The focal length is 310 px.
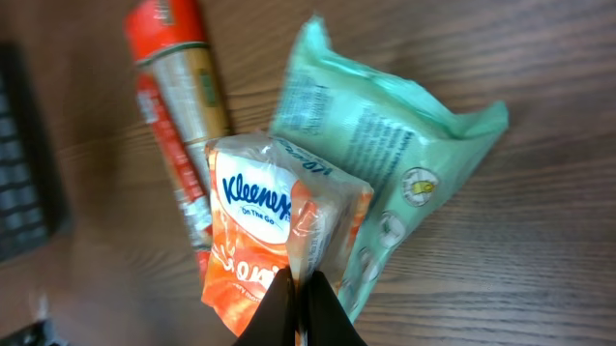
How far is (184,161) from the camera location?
0.893ft

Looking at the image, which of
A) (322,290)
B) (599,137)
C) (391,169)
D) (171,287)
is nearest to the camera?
(322,290)

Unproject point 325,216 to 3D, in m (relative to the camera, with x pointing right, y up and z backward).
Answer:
(0.004, -0.011, -0.081)

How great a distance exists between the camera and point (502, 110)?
0.09 metres

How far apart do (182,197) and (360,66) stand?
0.787ft

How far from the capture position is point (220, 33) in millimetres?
271

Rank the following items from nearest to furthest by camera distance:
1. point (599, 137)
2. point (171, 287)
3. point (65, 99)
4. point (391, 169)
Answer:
point (391, 169), point (599, 137), point (171, 287), point (65, 99)

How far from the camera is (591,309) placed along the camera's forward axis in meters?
0.17

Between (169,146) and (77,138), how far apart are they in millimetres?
293

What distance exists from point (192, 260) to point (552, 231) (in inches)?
13.36

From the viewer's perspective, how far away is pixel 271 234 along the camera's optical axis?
0.312ft

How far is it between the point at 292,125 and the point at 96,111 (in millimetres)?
414

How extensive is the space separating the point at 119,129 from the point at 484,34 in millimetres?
406

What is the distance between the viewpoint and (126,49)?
352 millimetres

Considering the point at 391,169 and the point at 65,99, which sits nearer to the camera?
the point at 391,169

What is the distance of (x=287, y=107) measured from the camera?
12.1 centimetres

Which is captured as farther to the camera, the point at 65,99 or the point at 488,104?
the point at 65,99

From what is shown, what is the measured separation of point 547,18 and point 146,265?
484mm

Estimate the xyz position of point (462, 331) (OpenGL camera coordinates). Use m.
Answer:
(0.105, -0.107, -0.212)

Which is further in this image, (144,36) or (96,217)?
(96,217)

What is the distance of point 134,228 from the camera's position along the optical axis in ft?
1.40

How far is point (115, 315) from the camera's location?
52.6cm

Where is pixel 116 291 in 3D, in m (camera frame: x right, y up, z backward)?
(-0.311, -0.193, -0.503)
